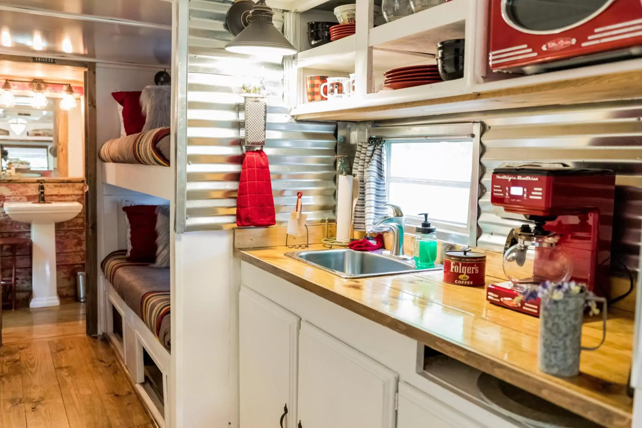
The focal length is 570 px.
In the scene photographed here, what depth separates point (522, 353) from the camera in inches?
52.1

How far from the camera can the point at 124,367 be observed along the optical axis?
3828 millimetres

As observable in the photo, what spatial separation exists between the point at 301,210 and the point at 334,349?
1005 mm

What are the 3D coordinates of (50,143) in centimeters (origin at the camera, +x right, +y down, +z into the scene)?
(-252, -66, 534)

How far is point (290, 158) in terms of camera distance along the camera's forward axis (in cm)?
279

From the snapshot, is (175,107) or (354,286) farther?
(175,107)

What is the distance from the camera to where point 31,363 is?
388 cm

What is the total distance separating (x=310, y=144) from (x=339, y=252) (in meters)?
0.56

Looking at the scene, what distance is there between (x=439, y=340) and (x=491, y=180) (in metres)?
0.54

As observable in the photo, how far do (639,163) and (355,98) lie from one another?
1.01m

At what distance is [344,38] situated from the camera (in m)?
2.30

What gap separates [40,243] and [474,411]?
15.4 ft

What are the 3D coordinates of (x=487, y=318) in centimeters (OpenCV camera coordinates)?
(46, 29, 160)

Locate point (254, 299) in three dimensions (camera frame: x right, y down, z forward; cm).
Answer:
(-30, 38, 254)

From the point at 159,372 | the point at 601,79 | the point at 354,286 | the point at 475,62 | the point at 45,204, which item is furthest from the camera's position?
the point at 45,204

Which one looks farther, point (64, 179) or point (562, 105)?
point (64, 179)

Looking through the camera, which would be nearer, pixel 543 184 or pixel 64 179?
pixel 543 184

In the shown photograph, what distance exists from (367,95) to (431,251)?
0.68 m

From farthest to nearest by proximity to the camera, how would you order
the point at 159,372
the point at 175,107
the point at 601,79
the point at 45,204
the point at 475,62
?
the point at 45,204, the point at 159,372, the point at 175,107, the point at 475,62, the point at 601,79

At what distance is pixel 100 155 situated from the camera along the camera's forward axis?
4273 mm

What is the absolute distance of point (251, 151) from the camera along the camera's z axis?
8.50 feet

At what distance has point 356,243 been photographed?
8.74 feet

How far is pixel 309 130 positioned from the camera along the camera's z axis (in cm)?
283
